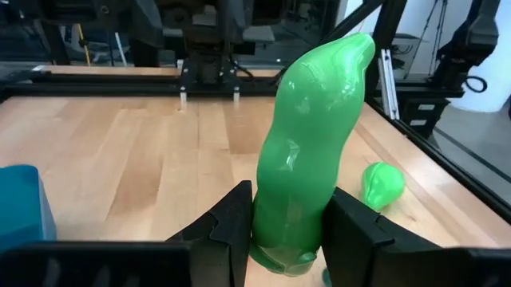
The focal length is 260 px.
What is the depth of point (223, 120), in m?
0.460
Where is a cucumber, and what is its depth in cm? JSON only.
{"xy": [319, 119], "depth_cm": 7.5}
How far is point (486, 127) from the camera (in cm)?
250.7
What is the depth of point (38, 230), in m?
0.247
